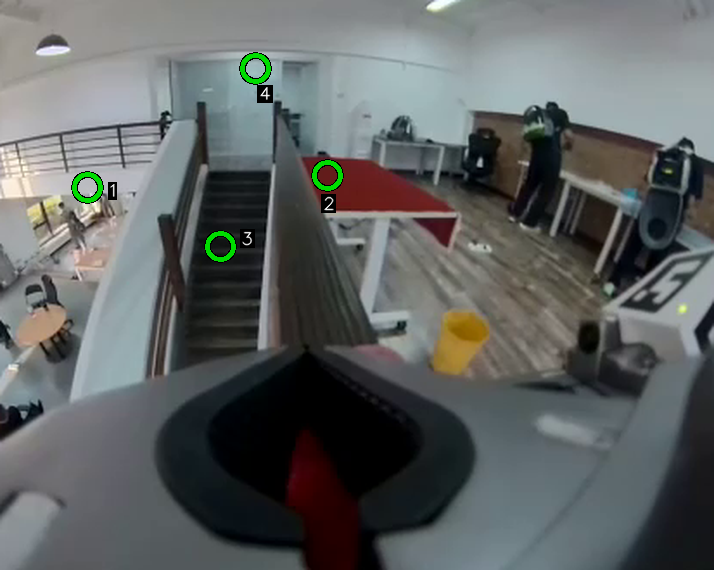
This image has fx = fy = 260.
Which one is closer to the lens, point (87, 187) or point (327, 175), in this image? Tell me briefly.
Of point (87, 187) and point (327, 175), the shallower in depth is point (327, 175).

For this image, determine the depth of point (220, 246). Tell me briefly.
From the lens, point (220, 246) is about 3.04 meters away.

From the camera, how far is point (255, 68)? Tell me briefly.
Measured from the camera, point (255, 68) is 3.48 meters away.

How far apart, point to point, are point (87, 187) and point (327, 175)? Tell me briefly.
The Euclidean distance from point (87, 187) to point (327, 175) measures 4.64 meters.

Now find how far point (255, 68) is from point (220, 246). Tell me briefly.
A straight line from point (220, 246) to point (255, 68) would be 3.59 meters long.

